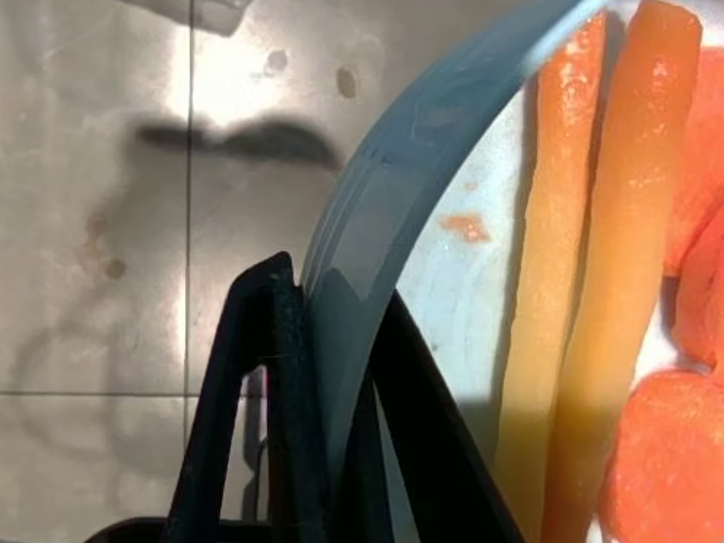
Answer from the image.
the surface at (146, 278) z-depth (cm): 103.6
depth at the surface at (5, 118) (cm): 98.2
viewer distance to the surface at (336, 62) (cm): 103.1
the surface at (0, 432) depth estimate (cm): 103.7
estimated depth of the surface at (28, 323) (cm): 102.2
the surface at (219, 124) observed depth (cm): 102.1
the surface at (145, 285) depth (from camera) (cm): 103.7
